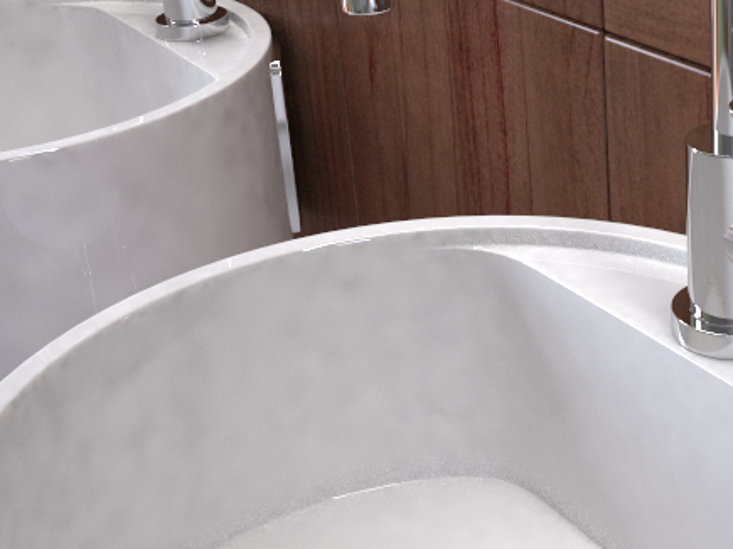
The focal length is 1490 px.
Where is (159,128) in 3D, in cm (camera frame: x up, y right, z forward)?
(10, -14, 98)

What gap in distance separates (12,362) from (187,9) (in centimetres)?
32

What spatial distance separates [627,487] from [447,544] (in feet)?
0.36

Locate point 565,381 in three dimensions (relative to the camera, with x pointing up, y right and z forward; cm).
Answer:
(-5, 10, 77)

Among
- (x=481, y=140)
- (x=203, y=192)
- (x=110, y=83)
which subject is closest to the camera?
(x=481, y=140)

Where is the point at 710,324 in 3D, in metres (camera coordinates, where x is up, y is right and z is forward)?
(-0.02, 0.15, 0.66)

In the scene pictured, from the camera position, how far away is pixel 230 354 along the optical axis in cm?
78

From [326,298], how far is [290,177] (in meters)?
0.36

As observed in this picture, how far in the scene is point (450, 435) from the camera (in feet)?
2.76

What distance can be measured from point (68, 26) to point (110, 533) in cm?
66

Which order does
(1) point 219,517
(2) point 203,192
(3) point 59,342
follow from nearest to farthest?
(3) point 59,342, (1) point 219,517, (2) point 203,192

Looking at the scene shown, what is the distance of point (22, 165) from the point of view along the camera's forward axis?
3.10 ft

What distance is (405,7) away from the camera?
967mm

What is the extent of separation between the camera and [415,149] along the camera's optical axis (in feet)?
3.33

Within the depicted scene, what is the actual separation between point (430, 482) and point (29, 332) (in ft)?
0.99

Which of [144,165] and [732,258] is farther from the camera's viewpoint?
[144,165]

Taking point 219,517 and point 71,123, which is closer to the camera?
point 219,517

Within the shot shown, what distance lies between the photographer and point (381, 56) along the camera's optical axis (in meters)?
1.02

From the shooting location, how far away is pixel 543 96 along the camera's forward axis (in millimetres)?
853

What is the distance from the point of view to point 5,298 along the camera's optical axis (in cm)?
98

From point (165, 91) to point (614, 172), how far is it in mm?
486

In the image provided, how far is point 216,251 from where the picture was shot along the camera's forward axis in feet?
3.44

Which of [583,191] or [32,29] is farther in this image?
[32,29]
